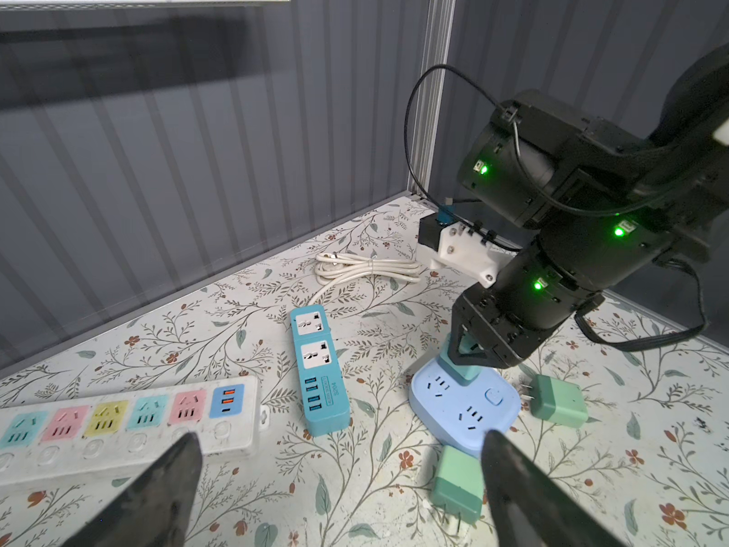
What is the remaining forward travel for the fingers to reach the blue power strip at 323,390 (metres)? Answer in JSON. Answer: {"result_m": 0.191}
